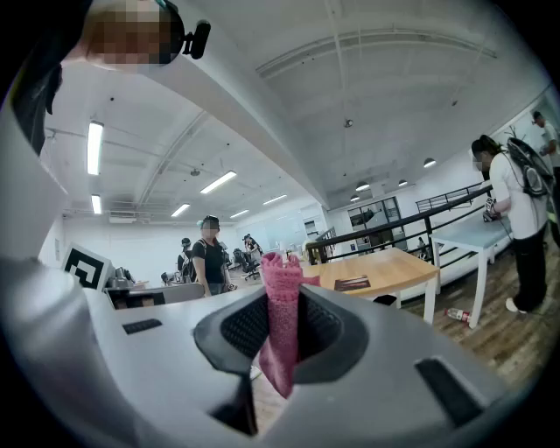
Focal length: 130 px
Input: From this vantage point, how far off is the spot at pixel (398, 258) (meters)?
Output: 0.857 meters
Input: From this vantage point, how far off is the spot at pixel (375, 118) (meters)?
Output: 2.478 meters
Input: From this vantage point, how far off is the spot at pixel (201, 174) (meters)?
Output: 3.630 meters
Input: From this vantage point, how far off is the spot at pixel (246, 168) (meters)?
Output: 4.176 meters
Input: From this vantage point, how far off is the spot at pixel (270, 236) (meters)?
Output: 6.140 meters
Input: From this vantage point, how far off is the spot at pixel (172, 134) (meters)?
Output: 1.785 meters
